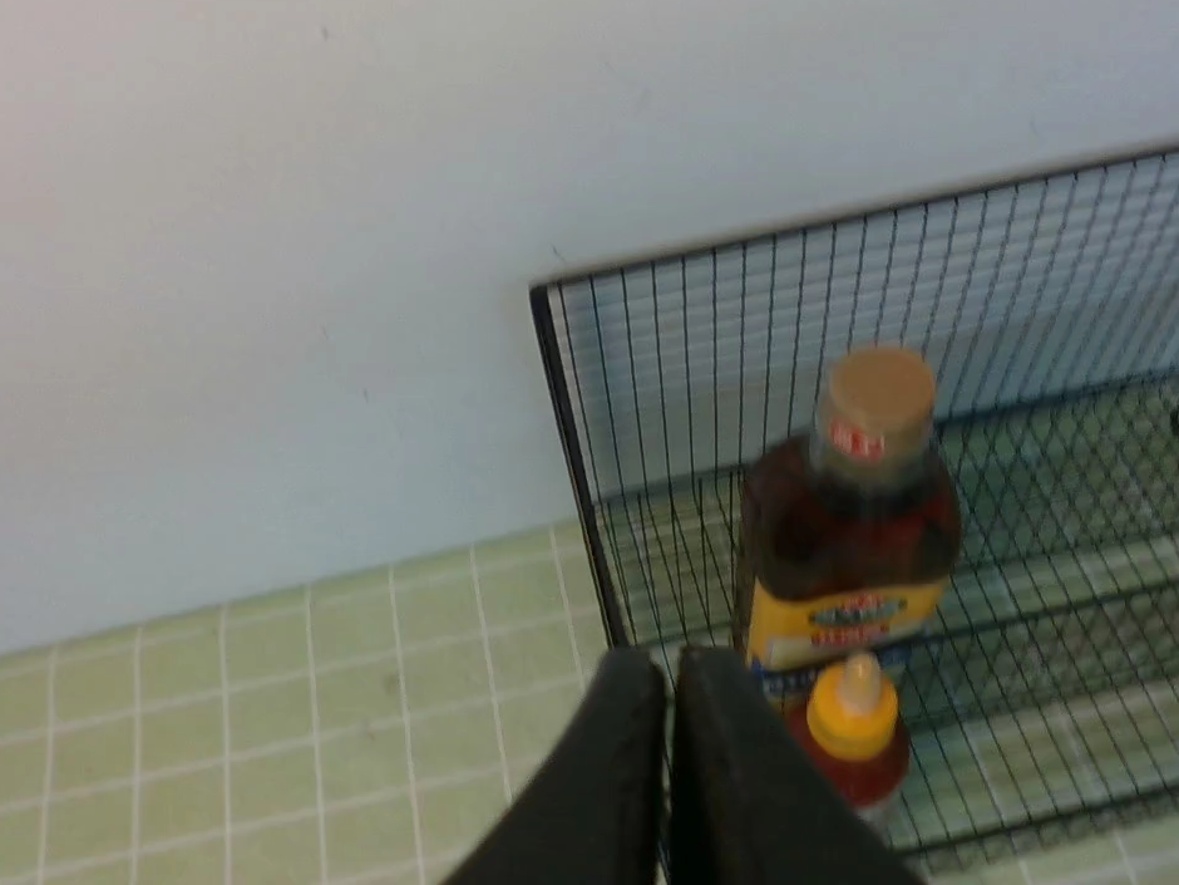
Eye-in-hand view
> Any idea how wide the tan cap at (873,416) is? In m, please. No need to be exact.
Approximately 0.03 m.
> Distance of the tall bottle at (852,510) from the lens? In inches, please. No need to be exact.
Approximately 15 in.
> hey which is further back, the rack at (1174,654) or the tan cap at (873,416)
The rack.
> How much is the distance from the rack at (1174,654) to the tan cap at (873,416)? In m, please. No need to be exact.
Approximately 0.34 m.
